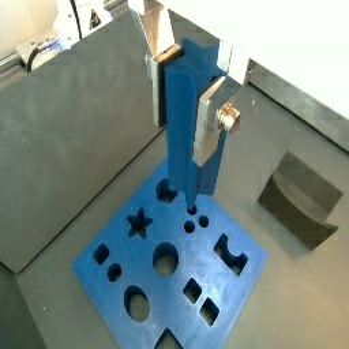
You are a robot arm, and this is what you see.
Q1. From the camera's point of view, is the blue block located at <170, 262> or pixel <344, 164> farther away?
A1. pixel <344, 164>

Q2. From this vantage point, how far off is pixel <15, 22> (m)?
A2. 0.645

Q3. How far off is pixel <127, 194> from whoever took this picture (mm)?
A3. 456

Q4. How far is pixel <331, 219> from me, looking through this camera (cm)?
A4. 43.1

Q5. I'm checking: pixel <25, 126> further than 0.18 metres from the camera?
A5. Yep.

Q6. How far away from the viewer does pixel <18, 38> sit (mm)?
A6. 666

